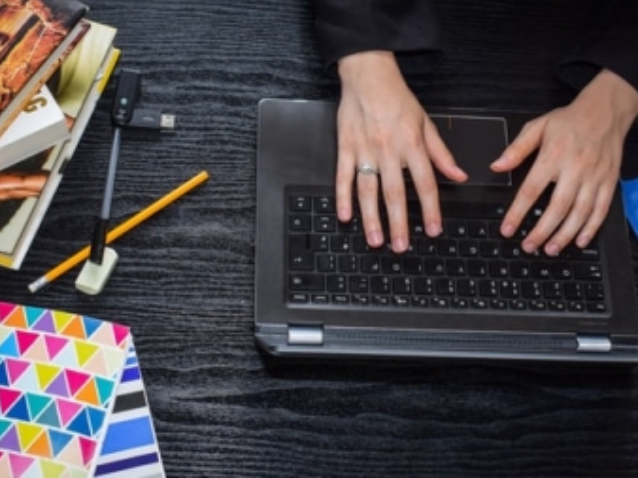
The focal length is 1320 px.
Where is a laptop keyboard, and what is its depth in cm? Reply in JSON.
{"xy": [435, 263], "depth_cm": 113.9}
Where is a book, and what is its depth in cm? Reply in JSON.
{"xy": [44, 167], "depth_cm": 115.5}
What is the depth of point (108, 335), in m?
1.11
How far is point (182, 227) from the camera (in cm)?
116.4
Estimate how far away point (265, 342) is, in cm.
110.3
